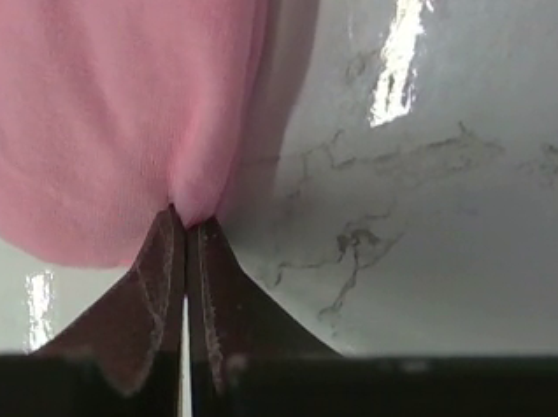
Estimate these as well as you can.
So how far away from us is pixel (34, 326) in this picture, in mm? 206 millimetres
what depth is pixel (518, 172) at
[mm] 113 millimetres
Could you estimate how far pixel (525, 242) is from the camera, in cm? 11.7 centimetres
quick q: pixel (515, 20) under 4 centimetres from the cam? nope
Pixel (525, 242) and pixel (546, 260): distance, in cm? 0.4 centimetres
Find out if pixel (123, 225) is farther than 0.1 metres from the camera yep
